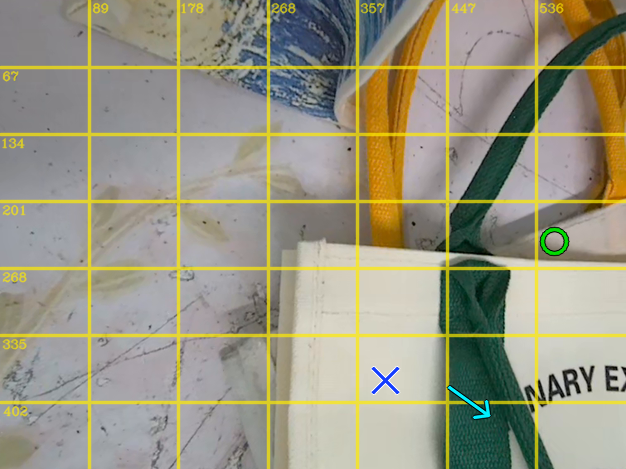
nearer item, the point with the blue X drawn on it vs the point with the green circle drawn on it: The point with the blue X drawn on it
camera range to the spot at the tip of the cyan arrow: 24.9 cm
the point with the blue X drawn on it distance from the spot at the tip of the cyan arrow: 5.0 cm
